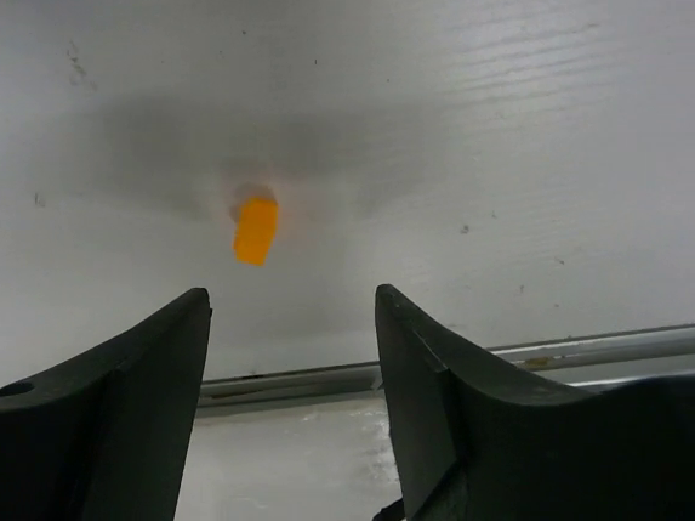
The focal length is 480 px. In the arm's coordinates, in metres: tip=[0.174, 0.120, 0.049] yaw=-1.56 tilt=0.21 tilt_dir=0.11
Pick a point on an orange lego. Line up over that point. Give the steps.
Orange lego: pixel (256, 226)
Going straight down, the gripper lands at: (296, 234)
Gap right in the picture ≈ -0.012 m
Gap up in the picture ≈ 0.013 m
Picture right, in the arm's axes = (cos(yaw), sin(yaw)) = (cos(-1.56), sin(-1.56)) = (0.011, -1.000)
Picture up, in the arm's axes = (-sin(yaw), cos(yaw)) = (1.000, 0.011)
Move = gap right × picture right + gap up × picture up = -0.012 × (0.011, -1.000) + 0.013 × (1.000, 0.011) = (0.013, 0.012) m
New position = tip + move = (0.174, 0.120) + (0.013, 0.012) = (0.187, 0.132) m
Length of the move = √(0.013² + 0.012²) = 0.018 m
Lined up before moving (within 0.02 m)? 0.018 < 0.02, so yes
